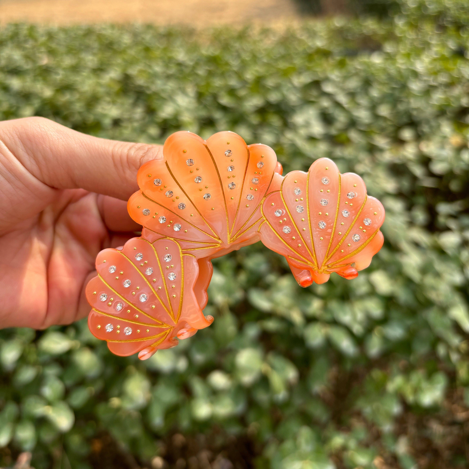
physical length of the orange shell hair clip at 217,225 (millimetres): 105
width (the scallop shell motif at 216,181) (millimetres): 55
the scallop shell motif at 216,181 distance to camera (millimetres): 180
